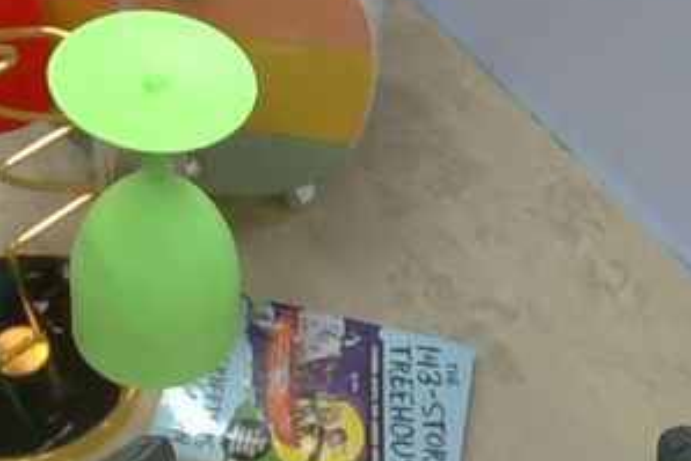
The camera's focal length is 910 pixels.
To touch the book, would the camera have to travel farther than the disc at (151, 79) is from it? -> Yes
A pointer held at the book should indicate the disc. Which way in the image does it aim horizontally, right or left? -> Left
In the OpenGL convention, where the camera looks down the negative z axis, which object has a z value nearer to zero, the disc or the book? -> The disc
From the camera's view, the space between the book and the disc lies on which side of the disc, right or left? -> Right
